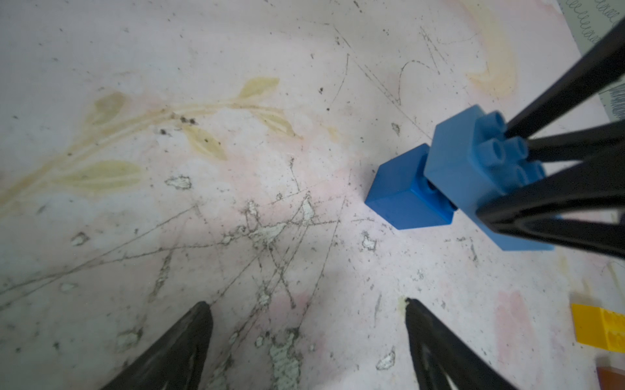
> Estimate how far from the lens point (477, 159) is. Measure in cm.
8.4 cm
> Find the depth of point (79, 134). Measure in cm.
9.5 cm
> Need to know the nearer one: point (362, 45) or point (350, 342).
point (350, 342)
